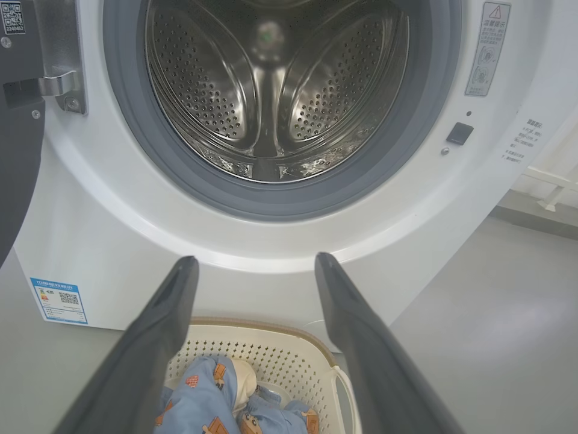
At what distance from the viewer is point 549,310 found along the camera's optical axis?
948mm

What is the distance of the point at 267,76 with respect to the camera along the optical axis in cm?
55.4

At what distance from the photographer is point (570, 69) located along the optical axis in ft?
0.951

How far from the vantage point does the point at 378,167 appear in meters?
0.349

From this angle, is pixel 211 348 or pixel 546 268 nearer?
pixel 211 348

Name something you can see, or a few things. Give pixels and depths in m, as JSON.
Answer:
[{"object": "metal hinge", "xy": [61, 67], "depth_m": 0.225}, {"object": "large round glossy black door", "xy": [9, 199], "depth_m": 0.213}, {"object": "blue-grey gasket", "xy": [217, 193], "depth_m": 0.347}, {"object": "perforated steel drum", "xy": [277, 90], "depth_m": 0.569}, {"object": "blue label sticker", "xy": [59, 301], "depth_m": 0.407}]

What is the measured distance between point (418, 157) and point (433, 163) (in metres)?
0.020

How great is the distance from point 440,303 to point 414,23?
729 millimetres

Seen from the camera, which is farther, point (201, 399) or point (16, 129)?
point (201, 399)

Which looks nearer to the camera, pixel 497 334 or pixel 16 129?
pixel 16 129

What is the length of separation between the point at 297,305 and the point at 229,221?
0.184 m

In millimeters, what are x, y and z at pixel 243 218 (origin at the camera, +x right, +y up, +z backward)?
(-57, -2, -375)

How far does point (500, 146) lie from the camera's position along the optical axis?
33.8 centimetres

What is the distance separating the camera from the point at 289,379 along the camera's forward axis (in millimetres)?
478

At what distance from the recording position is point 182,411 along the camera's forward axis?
35.0 centimetres

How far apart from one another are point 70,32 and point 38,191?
0.178 metres

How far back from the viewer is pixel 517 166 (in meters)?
0.356

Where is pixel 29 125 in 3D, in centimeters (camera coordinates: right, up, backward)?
(-20.0, 7.0, -20.9)
